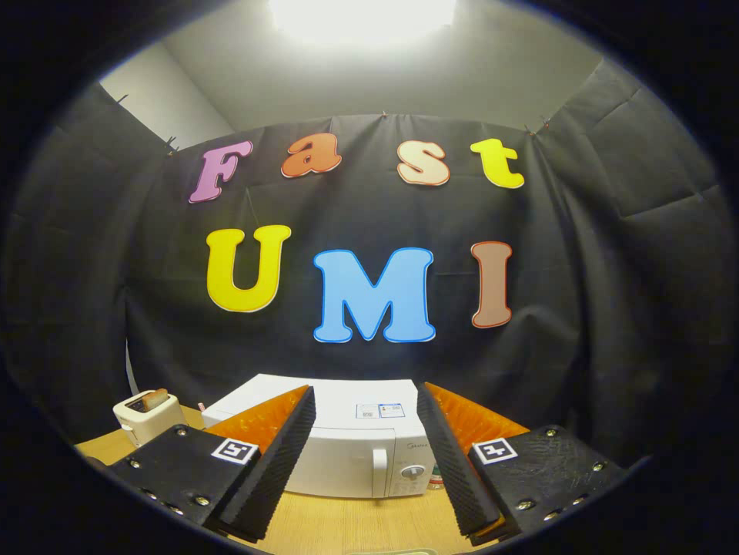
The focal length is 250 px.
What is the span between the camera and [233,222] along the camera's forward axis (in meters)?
0.75

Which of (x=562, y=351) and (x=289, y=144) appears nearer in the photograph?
(x=562, y=351)

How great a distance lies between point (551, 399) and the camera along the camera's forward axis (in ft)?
1.90

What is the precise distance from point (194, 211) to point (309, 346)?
0.71 meters

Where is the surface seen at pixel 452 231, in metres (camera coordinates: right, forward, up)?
(0.248, 0.720, 0.160)

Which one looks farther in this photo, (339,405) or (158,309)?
(158,309)

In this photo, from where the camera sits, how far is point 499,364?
0.65 metres

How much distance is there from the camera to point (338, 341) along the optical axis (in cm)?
66.4

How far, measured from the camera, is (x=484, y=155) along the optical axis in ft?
2.60

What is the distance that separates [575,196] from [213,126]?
8.800 ft

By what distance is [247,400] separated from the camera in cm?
39.9

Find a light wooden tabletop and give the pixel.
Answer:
[341, 524]

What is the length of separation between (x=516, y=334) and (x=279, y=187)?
0.95 meters

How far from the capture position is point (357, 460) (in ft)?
0.91

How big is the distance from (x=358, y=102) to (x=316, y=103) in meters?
0.37

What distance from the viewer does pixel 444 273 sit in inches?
27.25

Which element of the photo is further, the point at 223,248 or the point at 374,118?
the point at 374,118

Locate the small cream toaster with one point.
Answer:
(146, 417)

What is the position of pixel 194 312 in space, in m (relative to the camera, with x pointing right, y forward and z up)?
(-0.573, 0.674, -0.124)

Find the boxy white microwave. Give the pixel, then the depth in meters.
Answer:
(364, 447), 0.286 meters
